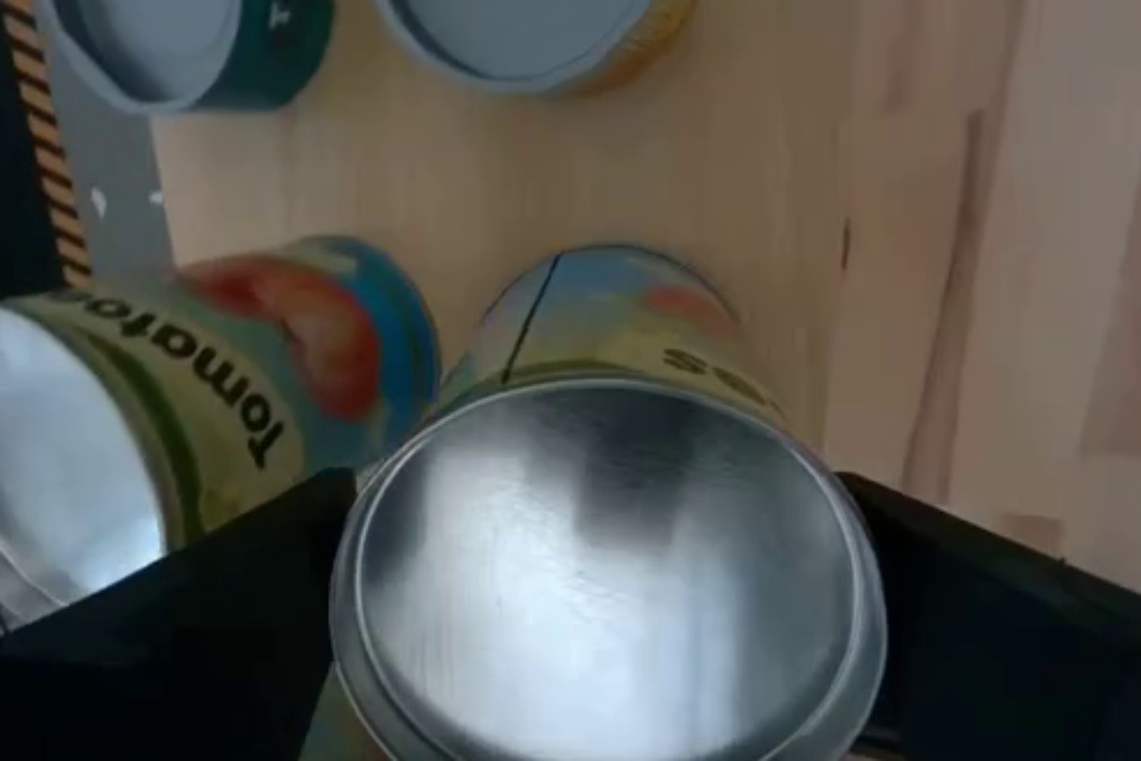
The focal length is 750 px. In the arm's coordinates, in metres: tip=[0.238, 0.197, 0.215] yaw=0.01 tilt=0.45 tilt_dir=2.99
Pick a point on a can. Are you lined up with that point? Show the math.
Can: pixel (123, 408)
Where the gripper would land: (607, 512)
Gap right in the picture ≈ -0.075 m
Gap up in the picture ≈ 0.012 m
Picture right, in the arm's axes = (cos(yaw), sin(yaw)) = (cos(0.01), sin(0.01)) = (1.000, 0.010)
Picture up, in the arm's axes = (-sin(yaw), cos(yaw)) = (-0.010, 1.000)
Move = gap right × picture right + gap up × picture up = -0.075 × (1.000, 0.010) + 0.012 × (-0.010, 1.000) = (-0.075, 0.011) m
New position = tip + move = (0.238, 0.197) + (-0.075, 0.011) = (0.163, 0.208) m
Distance to move = √((-0.075)² + 0.011²) = 0.076 m
Lined up (within 0.02 m)? 0.076 ≥ 0.02, so no
